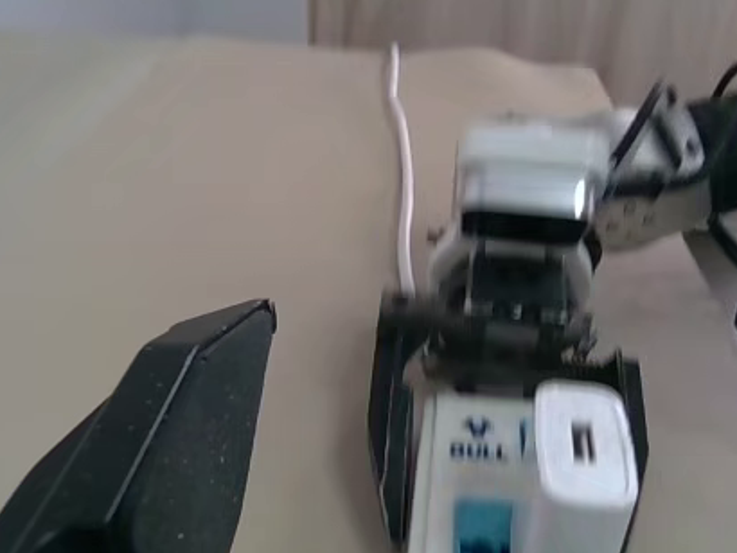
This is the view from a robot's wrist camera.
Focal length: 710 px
If you measured straight from point <389, 358> to point <211, 356> with a ruler, what would you get?
[A] 17.7 cm
[B] 9.9 cm
A
Give me the direct distance from point <502, 255> to point <74, 196>.
[A] 19.8 cm
[B] 29.2 cm
B
How much is the distance from point <105, 440> to point <139, 171>?
[A] 43.1 cm
[B] 66.3 cm
A
How far away does point <105, 440> sit from the point where this was shot?
[A] 11.4 cm
[B] 4.1 cm
[C] 6.8 cm
[D] 19.1 cm
C
